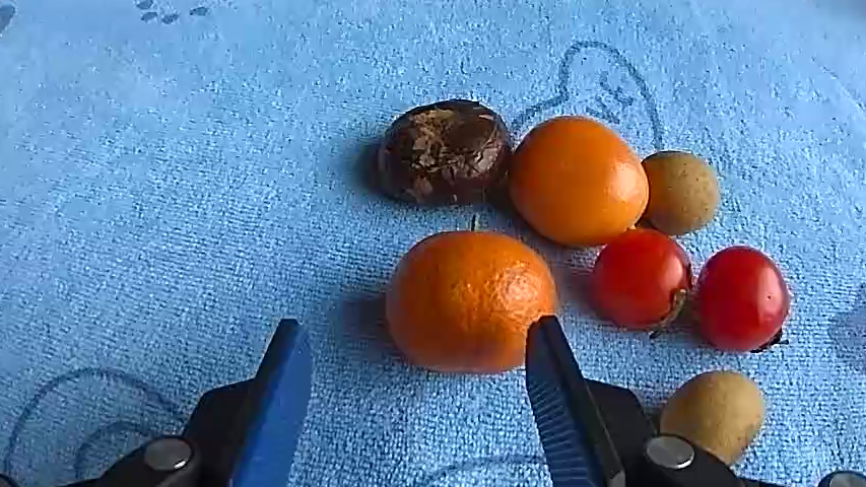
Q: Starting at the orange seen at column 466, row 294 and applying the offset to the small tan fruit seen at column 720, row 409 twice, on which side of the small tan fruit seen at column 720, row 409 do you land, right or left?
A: right
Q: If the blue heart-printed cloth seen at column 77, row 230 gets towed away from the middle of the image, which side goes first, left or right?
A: left
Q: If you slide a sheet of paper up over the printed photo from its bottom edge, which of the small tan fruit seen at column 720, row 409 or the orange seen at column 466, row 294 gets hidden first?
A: the small tan fruit
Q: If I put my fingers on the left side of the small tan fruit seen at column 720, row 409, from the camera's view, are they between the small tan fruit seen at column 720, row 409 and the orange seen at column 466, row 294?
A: yes
